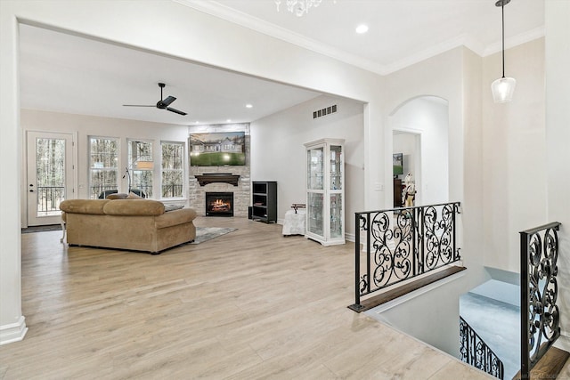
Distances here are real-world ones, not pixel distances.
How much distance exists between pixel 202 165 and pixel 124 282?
6.19 m

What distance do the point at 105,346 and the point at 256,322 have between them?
1086mm

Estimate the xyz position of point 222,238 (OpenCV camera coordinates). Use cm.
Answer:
(-127, 99, 546)

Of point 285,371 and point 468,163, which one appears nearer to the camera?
point 285,371

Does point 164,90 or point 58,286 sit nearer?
point 58,286

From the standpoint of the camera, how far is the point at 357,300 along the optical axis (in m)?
2.51

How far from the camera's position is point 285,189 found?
23.9ft

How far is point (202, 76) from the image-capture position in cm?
489

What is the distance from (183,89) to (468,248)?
5782 millimetres

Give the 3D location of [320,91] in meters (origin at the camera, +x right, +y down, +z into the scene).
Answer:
(0.50, -1.40, 3.84)

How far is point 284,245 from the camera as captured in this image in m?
4.93

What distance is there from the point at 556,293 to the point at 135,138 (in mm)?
9389

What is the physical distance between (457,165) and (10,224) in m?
4.74

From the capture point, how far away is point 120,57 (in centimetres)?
409

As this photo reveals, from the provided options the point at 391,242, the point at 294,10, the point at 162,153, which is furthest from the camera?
the point at 162,153

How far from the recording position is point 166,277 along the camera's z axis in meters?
3.29

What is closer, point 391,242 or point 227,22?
point 227,22

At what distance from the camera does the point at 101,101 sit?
21.0 ft

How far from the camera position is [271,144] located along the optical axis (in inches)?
309

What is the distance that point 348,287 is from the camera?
295 cm

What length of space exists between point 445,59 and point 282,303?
153 inches

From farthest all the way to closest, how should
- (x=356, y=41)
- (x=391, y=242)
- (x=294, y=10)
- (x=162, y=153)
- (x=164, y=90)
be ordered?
(x=162, y=153)
(x=164, y=90)
(x=391, y=242)
(x=356, y=41)
(x=294, y=10)

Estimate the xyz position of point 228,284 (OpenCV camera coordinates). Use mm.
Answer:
(-640, 1068, 3057)
